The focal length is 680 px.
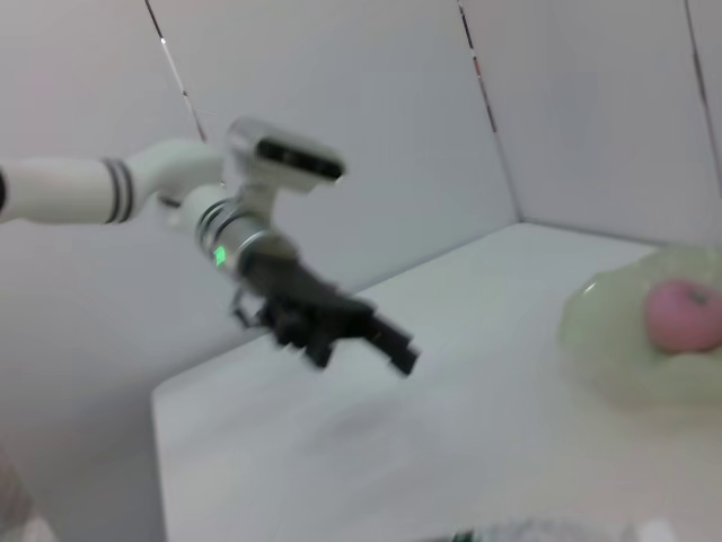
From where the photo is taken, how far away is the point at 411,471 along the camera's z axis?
53.1 cm

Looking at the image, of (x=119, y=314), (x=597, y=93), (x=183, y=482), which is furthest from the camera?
(x=119, y=314)

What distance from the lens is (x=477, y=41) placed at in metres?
0.973

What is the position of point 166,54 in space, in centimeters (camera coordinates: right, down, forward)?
(-25.7, -27.7, 87.4)

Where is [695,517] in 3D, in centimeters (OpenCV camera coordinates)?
(18.5, 13.9, 39.1)

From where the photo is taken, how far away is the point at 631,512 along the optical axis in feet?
1.351

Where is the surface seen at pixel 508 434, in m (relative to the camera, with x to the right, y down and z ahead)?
(0.109, 0.126, 0.535)

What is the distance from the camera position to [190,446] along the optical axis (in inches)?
27.92

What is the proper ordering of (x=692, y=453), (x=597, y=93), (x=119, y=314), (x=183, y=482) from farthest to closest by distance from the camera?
(x=119, y=314), (x=597, y=93), (x=183, y=482), (x=692, y=453)

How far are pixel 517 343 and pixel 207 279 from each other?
18.48 inches

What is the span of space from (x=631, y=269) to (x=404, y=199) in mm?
456

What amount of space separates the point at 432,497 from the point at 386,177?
58.9 cm

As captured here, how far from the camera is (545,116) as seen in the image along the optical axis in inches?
35.34

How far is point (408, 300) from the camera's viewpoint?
2.959 feet

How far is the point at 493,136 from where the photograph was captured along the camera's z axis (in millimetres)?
1030

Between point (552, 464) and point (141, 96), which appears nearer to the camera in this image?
point (552, 464)

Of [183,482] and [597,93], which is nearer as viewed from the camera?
[183,482]

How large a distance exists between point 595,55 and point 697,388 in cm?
42.9

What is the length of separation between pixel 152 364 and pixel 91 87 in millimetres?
373

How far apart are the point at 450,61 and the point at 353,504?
0.680 meters

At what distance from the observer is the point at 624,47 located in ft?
2.334

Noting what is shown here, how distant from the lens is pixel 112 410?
0.951m
